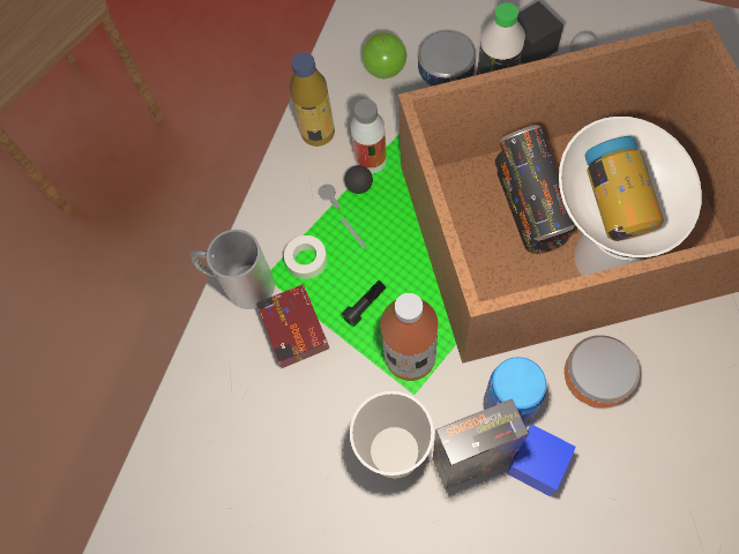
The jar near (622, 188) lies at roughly 85.1 centimetres from the camera.
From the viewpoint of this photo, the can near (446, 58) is 110.3 centimetres away.
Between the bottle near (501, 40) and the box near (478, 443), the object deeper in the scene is the bottle.
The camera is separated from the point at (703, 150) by 100.1 centimetres.
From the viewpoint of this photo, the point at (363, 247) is 102.3 centimetres away.
